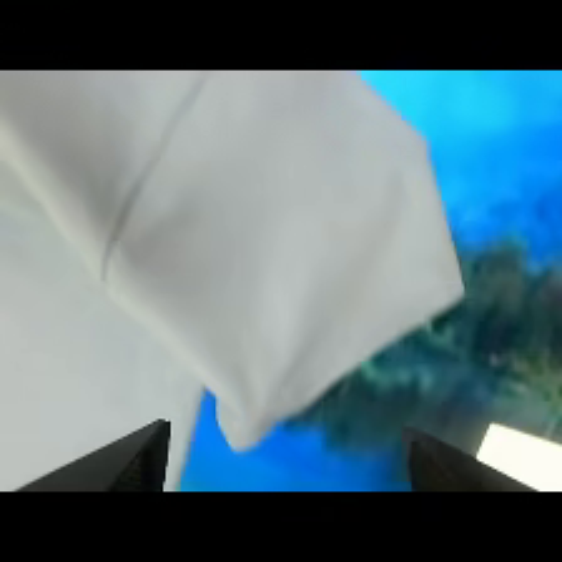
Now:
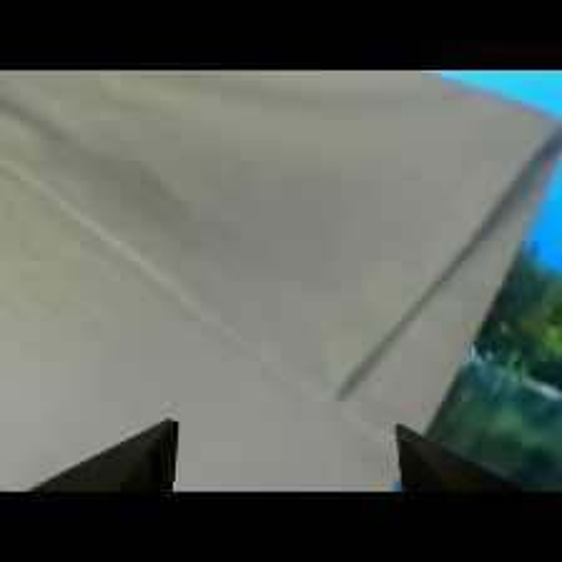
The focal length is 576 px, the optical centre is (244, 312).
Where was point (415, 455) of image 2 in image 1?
on the gripper
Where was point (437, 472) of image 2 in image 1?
on the gripper
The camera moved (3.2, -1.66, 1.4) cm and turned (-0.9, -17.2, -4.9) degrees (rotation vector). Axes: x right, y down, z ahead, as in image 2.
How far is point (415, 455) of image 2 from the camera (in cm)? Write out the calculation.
Match in image 1: it moves with the camera, so can't triangulate
Estimated depth: about 14.2 cm
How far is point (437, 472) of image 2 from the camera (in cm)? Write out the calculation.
Match in image 1: it moves with the camera, so can't triangulate
Estimated depth: about 12.8 cm
